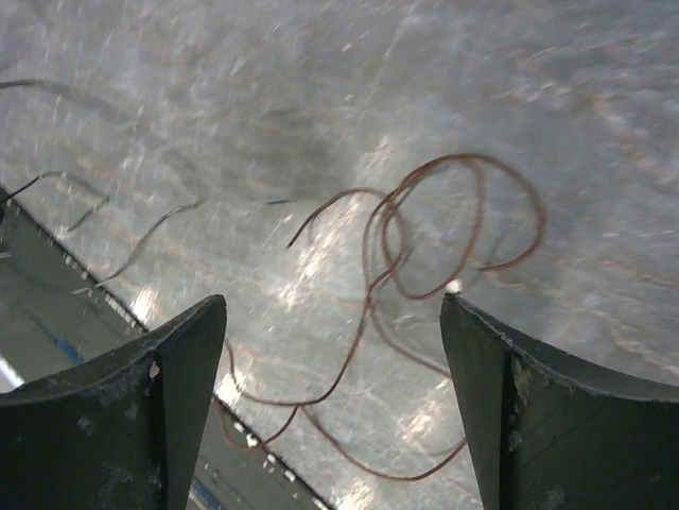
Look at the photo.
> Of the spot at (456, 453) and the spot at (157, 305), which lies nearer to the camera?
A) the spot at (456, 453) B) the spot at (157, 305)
A
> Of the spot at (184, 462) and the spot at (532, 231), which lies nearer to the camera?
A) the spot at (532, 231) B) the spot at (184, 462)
B
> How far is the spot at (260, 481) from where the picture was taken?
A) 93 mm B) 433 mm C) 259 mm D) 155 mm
C
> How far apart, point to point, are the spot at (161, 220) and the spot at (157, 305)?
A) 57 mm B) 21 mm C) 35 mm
A
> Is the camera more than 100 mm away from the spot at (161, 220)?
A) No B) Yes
B
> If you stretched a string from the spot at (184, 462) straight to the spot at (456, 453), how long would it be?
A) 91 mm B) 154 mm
B
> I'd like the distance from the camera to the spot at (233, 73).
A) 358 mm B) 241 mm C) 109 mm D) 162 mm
B
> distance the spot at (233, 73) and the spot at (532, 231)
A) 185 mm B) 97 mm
A
